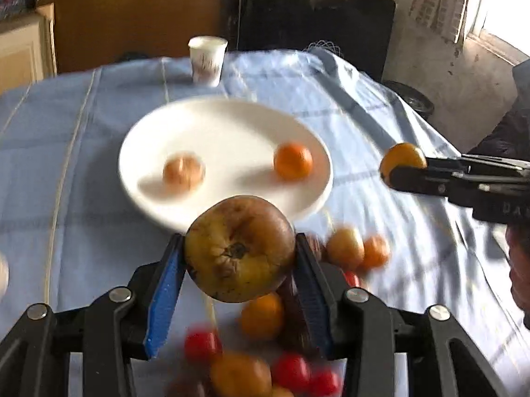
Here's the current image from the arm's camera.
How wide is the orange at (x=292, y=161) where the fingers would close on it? Looks like 0.046 m.
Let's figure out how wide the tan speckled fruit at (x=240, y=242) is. About 0.044 m across.
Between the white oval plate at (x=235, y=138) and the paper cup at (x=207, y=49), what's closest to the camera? The white oval plate is closest.
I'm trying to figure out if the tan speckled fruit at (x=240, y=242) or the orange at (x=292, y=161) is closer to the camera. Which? The tan speckled fruit is nearer the lens.
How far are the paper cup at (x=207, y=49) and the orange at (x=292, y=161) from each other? Roughly 0.287 m in a straight line.
